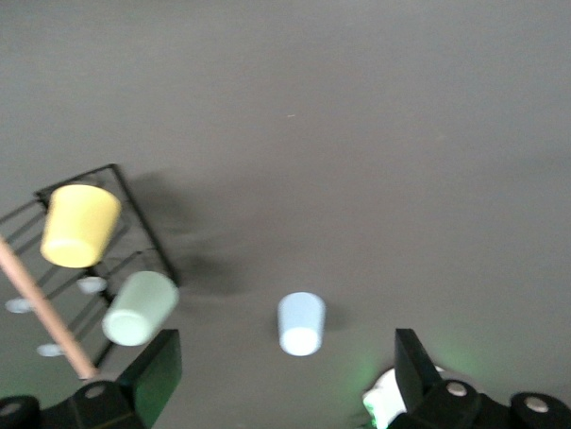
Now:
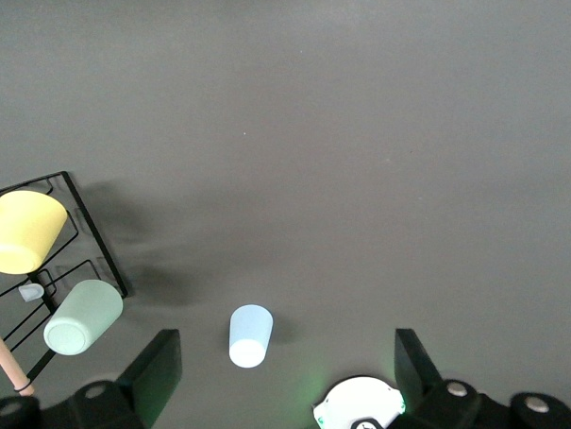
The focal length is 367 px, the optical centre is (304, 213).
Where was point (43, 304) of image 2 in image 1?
[100, 296]
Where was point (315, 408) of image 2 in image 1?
[365, 394]
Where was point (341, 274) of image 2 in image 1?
[393, 259]
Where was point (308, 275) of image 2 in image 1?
[359, 261]
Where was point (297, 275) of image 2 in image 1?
[348, 261]
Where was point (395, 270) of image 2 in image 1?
[452, 254]
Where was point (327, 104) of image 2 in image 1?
[378, 79]
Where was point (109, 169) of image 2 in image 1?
[155, 159]
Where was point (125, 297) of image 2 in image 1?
[177, 287]
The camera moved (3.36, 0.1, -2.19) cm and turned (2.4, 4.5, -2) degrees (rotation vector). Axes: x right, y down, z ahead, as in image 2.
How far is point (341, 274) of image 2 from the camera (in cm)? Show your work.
Match in image 1: (393, 259)
Lens distortion: small
Corrected for the turn = (393, 259) rotated by (-2.4, -4.5, 2) degrees = (362, 276)
Shift in x = 362 - 341 = 21 px
Pixels from centre = 362 - 304 = 58 px
Depth = (focal length · move right - pixels from centre · move ahead) / shift = (367 · 3.36 - 58 · (-2.19)) / 21 = (1233.12 - (-127.02)) / 21 = 1360.14 / 21 = 64.8 cm
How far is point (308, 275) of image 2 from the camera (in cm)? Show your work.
Match in image 1: (359, 261)
Lens distortion: small
Corrected for the turn = (359, 261) rotated by (-2.4, -4.5, 2) degrees = (328, 278)
Shift in x = 328 - 308 = 20 px
Pixels from centre = 328 - 304 = 24 px
Depth = (focal length · move right - pixels from centre · move ahead) / shift = (367 · 3.36 - 24 · (-2.19)) / 20 = (1233.12 - (-52.56)) / 20 = 1285.68 / 20 = 64.3 cm
